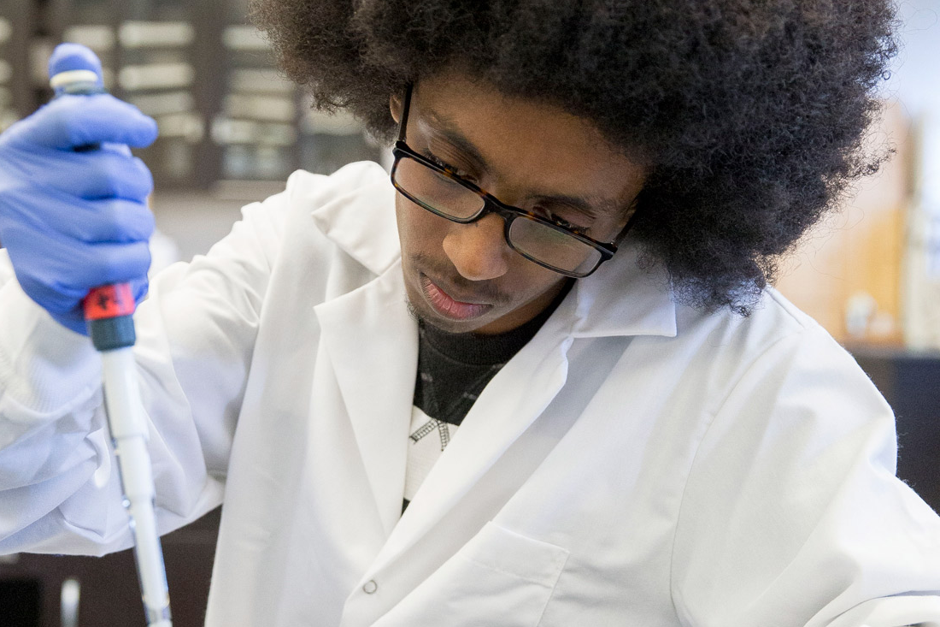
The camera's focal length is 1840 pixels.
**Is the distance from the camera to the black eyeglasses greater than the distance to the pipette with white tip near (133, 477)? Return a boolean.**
true

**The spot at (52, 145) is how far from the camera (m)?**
It's 0.858 m away.

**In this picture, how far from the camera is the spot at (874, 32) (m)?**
Estimated at 0.947 m.

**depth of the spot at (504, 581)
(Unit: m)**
1.022 m from the camera.

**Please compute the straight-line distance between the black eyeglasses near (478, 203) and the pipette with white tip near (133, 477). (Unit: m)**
I get 0.255 m.

